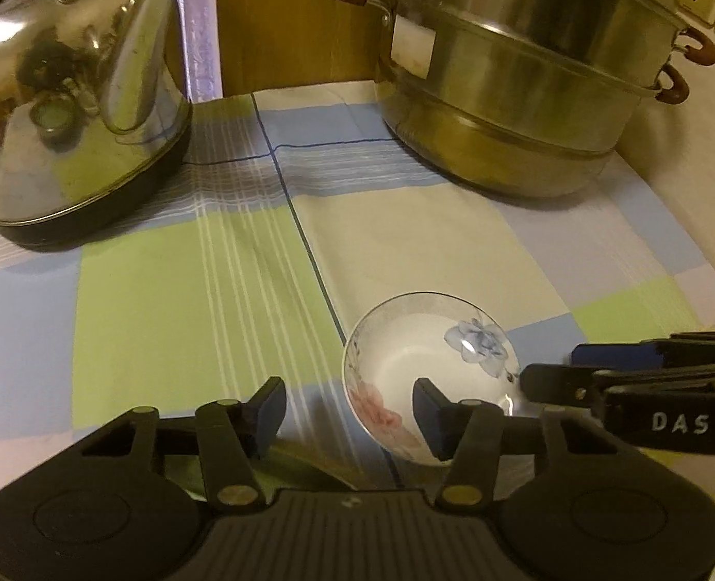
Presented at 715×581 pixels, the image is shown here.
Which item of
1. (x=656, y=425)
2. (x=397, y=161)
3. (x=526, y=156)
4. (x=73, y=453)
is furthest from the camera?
(x=397, y=161)

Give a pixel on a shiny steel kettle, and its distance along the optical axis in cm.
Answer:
[67,103], 17.0 cm

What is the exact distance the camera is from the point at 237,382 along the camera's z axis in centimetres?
20.6

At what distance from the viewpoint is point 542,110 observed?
235mm

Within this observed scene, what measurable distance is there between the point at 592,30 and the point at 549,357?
0.235m

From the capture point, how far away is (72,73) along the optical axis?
159 mm

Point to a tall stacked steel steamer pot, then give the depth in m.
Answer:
[515, 84], 0.227 m

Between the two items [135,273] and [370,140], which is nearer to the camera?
[135,273]

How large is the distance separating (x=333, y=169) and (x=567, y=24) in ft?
0.738

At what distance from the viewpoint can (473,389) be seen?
0.695ft

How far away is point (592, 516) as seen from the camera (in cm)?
4.7

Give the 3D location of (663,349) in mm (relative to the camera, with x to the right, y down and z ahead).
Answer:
(164, 31, 156)

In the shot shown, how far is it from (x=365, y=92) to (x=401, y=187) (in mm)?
178

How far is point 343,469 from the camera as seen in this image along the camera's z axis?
0.605 ft

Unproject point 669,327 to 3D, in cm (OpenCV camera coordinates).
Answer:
(28.3, 3.3, 26.2)

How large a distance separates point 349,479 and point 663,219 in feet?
1.505

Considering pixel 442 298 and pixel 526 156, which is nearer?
pixel 442 298

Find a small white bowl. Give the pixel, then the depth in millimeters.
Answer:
[412, 362], 223 millimeters

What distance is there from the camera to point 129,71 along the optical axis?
0.528ft

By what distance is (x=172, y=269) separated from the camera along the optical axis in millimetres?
243
